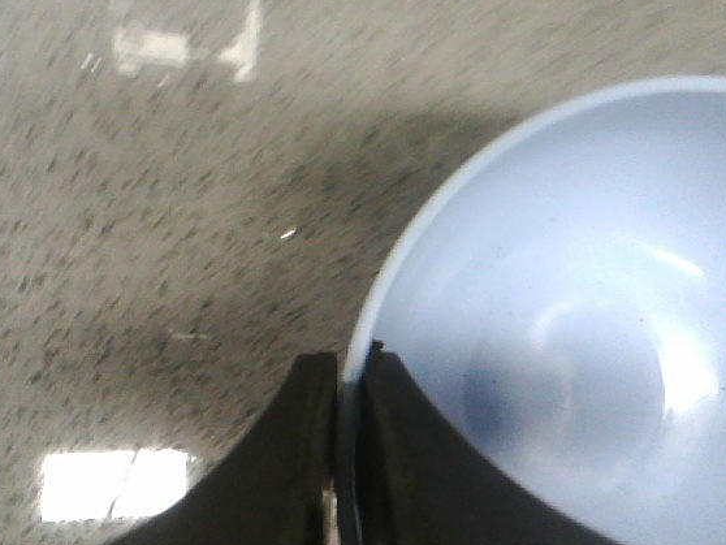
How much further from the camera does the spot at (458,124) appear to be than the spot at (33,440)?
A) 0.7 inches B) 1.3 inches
B) 1.3 inches
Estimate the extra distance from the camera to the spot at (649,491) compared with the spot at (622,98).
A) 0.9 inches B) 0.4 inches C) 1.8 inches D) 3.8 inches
C) 1.8 inches
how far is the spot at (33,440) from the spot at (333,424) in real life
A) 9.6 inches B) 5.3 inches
B) 5.3 inches
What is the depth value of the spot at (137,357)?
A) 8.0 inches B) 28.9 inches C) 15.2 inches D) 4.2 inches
A) 8.0 inches
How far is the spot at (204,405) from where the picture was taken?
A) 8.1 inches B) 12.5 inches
A) 8.1 inches
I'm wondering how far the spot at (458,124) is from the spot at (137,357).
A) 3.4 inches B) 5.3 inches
B) 5.3 inches
